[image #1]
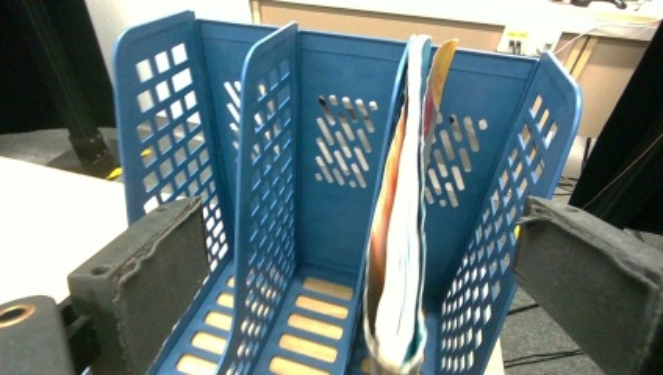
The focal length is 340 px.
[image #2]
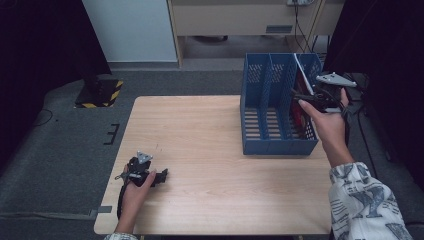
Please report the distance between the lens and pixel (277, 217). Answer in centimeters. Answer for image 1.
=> 28.4
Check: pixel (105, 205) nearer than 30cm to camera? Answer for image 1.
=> no
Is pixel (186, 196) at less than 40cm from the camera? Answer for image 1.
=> yes
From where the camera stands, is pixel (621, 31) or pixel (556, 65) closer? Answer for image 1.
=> pixel (556, 65)
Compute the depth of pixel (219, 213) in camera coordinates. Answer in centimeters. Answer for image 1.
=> 35.3
